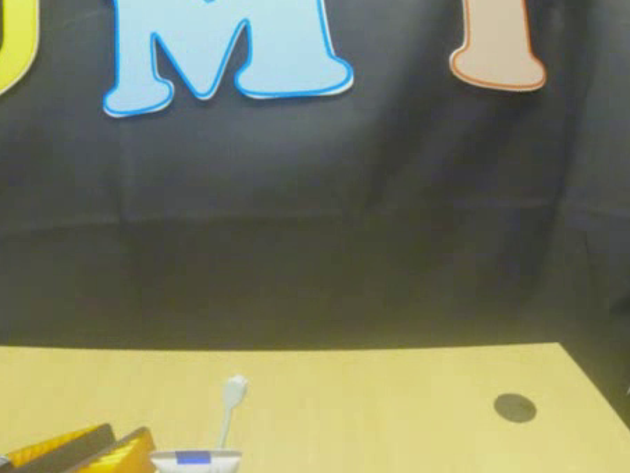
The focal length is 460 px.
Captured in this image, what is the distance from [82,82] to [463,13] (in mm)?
548

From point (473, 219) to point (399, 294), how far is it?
16.3 centimetres

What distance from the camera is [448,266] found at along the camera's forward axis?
62.1 cm

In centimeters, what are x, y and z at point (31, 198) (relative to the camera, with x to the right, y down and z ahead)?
(-43.6, -8.9, 59.9)

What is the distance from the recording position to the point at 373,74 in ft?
1.821

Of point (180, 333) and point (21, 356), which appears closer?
point (21, 356)

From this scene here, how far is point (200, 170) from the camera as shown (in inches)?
23.32

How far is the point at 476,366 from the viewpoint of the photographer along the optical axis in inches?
20.64

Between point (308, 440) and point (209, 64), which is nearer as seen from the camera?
point (308, 440)

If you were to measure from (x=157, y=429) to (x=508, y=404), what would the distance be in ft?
1.289

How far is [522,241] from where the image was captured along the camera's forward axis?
2.003 ft

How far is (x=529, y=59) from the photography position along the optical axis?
0.530 meters

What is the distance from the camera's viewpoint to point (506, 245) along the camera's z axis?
2.011ft

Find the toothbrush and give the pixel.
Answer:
(231, 395)

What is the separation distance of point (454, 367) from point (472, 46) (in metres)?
0.482

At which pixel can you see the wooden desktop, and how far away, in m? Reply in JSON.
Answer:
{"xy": [392, 434], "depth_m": 0.401}

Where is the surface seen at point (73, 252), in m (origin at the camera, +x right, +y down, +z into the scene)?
(-0.368, 0.015, 0.615)

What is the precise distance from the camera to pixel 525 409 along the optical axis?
0.433 meters

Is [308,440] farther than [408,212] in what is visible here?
No
